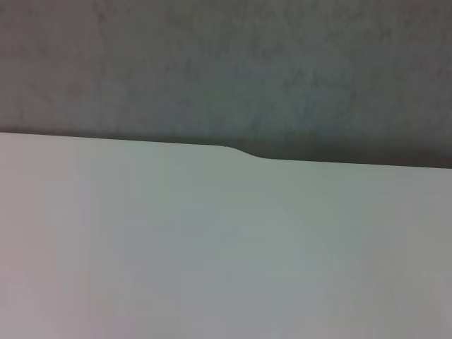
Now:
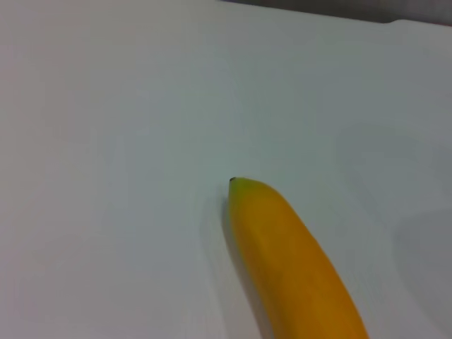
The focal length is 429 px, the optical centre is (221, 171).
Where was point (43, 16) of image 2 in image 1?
[200, 196]
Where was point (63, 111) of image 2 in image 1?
[230, 289]
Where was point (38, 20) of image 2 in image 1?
[197, 200]
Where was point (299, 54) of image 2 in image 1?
[397, 215]
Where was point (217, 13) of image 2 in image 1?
[323, 177]
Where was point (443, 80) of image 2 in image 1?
out of view
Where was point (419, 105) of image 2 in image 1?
out of view
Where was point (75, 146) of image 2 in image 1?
[245, 323]
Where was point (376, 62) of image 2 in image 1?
out of view
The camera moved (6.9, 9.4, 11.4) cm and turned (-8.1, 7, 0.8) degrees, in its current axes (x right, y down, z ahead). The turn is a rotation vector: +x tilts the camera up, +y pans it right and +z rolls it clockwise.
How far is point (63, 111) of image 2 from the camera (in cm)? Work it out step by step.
Match in image 1: (230, 289)
Lens distortion: small
Without the rotation = (230, 289) rotated by (8.1, -7, -0.8) degrees = (179, 226)
Shift in x = 179 − 63 = 116 px
Pixels from centre = 179 − 221 = -42 px
Depth = (focal length × move right − pixels from centre × move ahead) ÷ shift = (429 × 6.9 − (-42) × 11.4) ÷ 116 = (2960.1 − (-478.8)) ÷ 116 = 3438.9 ÷ 116 = 29.6 cm
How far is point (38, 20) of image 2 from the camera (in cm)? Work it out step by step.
Match in image 1: (197, 200)
Lens distortion: small
Without the rotation = (197, 200) rotated by (8.1, -7, -0.8) degrees = (144, 140)
Shift in y = 140 − 20 = 120 px
Pixels from centre = 140 − 171 = -31 px
Depth = (focal length × move down − pixels from centre × move ahead) ÷ shift = (429 × 9.4 − (-31) × 11.4) ÷ 120 = (4032.6 − (-353.4)) ÷ 120 = 4386 ÷ 120 = 36.5 cm
